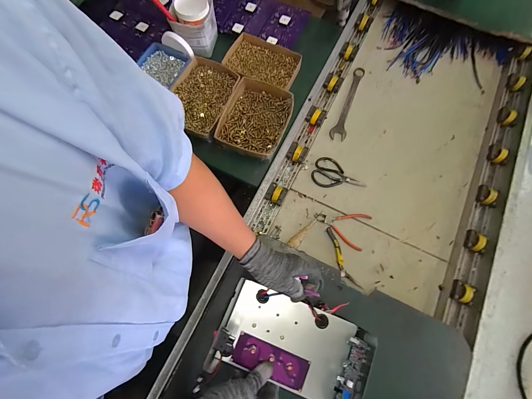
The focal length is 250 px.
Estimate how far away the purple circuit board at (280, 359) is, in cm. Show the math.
Edges: (234, 346), (306, 378)
True size parallel to the image plane ≈ 14.1 cm
Size in the image = sqrt((306 - 234)^2 + (378 - 346)^2) = 79 px
Depth = focal length * true size / size in the image = 250 * 14.1 / 79 = 44.6 cm
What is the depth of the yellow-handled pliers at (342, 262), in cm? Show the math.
Edges: (329, 226), (360, 288)
True size parallel to the image plane ≈ 19.6 cm
Size in the image = sqrt((360 - 329)^2 + (288 - 226)^2) = 69 px
Depth = focal length * true size / size in the image = 250 * 19.6 / 69 = 71.0 cm
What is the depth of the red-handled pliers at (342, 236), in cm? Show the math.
Edges: (314, 217), (371, 217)
True size parallel to the image plane ≈ 16.6 cm
Size in the image = 371 - 314 = 57 px
Depth = focal length * true size / size in the image = 250 * 16.6 / 57 = 72.8 cm
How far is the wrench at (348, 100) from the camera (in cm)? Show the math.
Edges: (357, 67), (333, 140)
True size parallel to the image plane ≈ 25.5 cm
Size in the image = sqrt((357 - 333)^2 + (140 - 67)^2) = 77 px
Depth = focal length * true size / size in the image = 250 * 25.5 / 77 = 82.8 cm
